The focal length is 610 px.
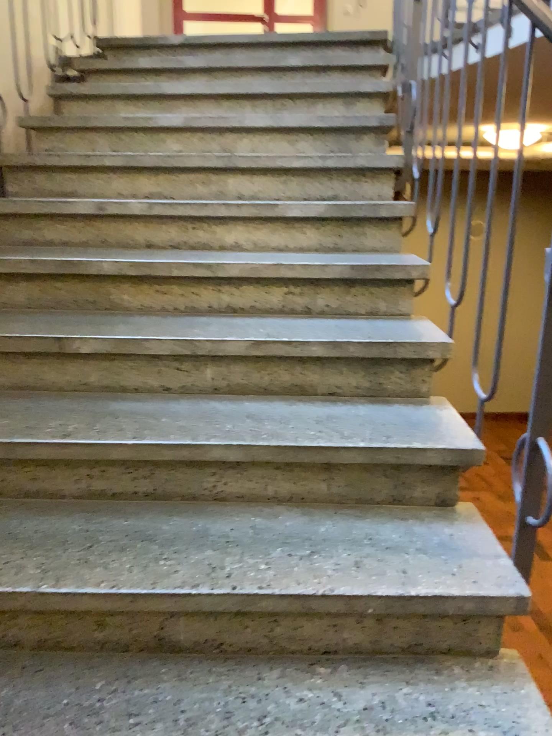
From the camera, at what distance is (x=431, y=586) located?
1144mm

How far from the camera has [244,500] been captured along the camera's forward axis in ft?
4.69

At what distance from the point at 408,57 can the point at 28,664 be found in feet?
6.65

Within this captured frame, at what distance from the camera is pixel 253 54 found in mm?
3197

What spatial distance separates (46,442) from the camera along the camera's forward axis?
1401mm

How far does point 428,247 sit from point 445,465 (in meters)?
0.74

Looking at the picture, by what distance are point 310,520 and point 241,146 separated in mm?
1715

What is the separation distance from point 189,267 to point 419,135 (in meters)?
0.88

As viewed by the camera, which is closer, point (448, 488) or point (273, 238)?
point (448, 488)

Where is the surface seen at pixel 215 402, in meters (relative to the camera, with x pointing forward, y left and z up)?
(1.57, 0.15, -0.11)

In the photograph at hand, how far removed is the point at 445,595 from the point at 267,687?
37 centimetres

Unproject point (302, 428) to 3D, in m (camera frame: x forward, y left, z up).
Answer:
(1.44, -0.06, -0.16)

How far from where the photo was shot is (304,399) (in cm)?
164

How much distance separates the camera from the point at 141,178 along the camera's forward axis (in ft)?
7.85

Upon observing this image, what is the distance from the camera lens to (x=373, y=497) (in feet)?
4.67

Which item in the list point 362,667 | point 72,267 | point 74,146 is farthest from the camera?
point 74,146

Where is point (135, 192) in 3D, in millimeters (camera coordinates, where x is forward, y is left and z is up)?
(2330, 533, 638)

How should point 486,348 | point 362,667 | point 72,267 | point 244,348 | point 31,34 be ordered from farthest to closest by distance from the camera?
point 31,34 → point 72,267 → point 244,348 → point 486,348 → point 362,667

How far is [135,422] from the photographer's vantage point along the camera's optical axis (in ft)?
4.77

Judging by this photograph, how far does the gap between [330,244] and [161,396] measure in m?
0.84

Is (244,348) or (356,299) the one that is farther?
(356,299)

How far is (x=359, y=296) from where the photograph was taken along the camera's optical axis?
1884 mm

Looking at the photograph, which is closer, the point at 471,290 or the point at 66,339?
the point at 471,290
